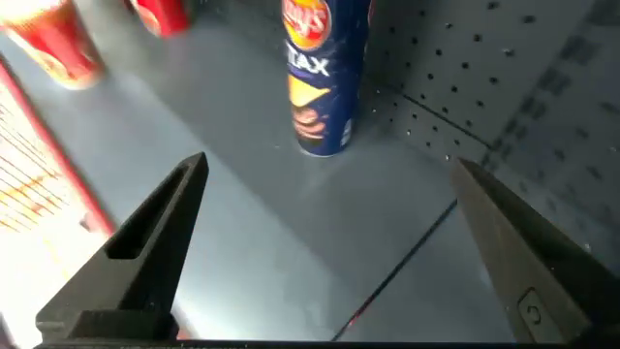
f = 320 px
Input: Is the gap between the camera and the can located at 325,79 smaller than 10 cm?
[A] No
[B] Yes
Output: A
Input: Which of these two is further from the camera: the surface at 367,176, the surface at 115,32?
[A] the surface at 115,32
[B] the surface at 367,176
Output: A
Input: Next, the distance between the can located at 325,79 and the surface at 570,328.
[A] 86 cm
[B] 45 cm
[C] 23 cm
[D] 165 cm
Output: C
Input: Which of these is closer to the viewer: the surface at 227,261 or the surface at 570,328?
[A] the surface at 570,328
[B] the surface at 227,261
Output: A
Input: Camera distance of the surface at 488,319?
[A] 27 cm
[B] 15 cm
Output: A
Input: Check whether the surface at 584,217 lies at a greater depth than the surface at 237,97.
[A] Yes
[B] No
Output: B
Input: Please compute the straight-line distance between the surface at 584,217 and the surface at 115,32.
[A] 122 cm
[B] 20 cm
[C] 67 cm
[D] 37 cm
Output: C
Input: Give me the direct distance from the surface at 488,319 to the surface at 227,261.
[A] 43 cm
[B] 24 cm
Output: B
